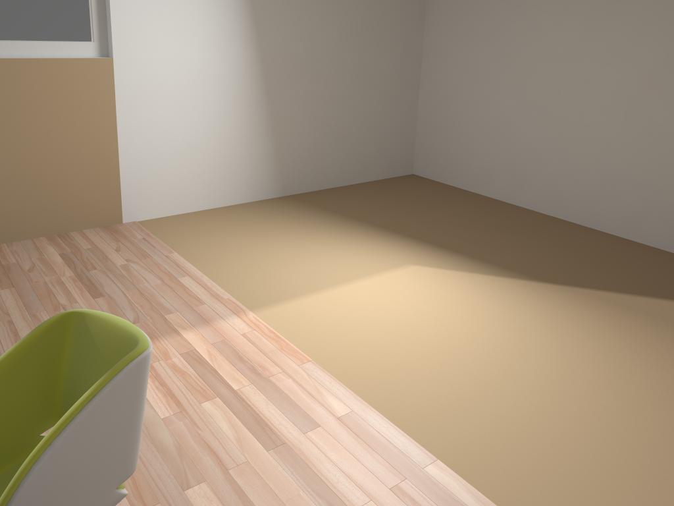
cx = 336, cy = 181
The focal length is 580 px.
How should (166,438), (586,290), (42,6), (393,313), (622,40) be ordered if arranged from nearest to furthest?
1. (166,438)
2. (393,313)
3. (586,290)
4. (42,6)
5. (622,40)

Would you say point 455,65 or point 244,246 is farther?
point 455,65

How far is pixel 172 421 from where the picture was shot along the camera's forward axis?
239 centimetres

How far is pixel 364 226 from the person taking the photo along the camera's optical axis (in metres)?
4.83

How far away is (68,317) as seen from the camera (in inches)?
63.0

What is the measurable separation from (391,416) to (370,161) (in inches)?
154

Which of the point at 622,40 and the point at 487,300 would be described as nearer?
the point at 487,300

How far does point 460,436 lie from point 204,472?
1.02 metres

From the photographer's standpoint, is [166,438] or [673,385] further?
[673,385]

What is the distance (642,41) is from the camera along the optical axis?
4.48 meters

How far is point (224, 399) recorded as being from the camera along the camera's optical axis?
2537 mm

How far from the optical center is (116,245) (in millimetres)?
4206

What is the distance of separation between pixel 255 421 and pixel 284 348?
578 millimetres

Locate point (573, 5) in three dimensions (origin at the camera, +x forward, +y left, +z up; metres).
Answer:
(4.88, -2.00, 1.48)

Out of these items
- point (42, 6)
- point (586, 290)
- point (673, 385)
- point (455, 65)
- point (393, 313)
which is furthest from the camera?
point (455, 65)

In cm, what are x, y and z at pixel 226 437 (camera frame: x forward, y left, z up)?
(231, 44, -102)

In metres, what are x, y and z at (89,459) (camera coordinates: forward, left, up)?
(1.33, 0.57, -0.64)

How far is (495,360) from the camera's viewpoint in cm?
292

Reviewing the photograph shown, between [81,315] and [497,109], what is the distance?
187 inches

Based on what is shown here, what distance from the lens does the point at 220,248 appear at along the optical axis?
167 inches

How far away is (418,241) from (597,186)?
168 cm

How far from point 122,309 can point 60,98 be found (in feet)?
5.78

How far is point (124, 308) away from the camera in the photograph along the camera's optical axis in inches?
130
